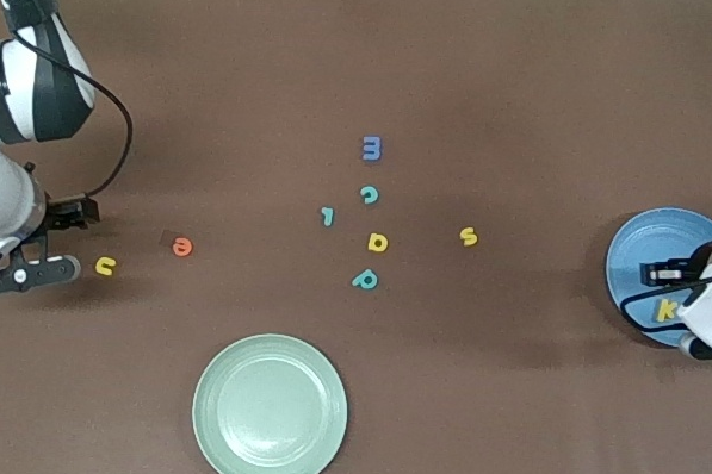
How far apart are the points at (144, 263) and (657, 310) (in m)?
0.712
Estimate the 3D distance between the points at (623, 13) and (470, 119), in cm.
31.4
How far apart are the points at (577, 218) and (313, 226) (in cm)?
37.9
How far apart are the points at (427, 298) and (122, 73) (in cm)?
57.2
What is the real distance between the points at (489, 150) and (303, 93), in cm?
29.1
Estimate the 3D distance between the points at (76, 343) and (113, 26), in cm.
50.3
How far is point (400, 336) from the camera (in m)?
1.066
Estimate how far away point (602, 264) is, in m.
1.088
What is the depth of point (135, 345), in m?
1.059
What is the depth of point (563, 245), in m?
1.102
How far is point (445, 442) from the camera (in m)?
1.018
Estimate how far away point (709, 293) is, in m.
0.801
